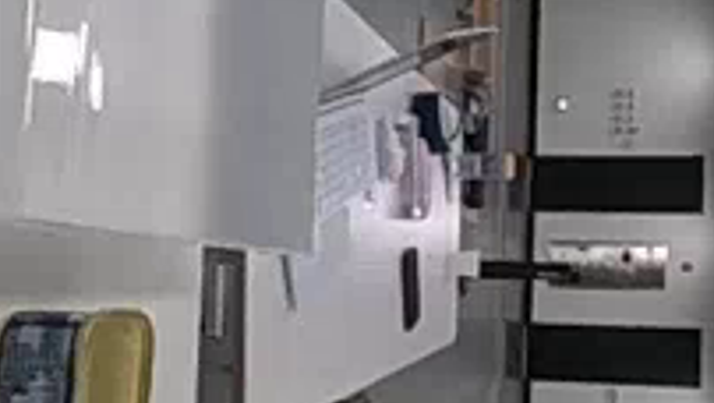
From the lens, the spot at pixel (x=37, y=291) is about 415 mm away.
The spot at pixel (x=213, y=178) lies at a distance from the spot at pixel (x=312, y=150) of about 81 mm.
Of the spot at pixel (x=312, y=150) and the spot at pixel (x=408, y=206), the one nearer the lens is the spot at pixel (x=312, y=150).
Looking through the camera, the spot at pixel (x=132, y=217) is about 485 mm away.
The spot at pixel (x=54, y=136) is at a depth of 423 mm.
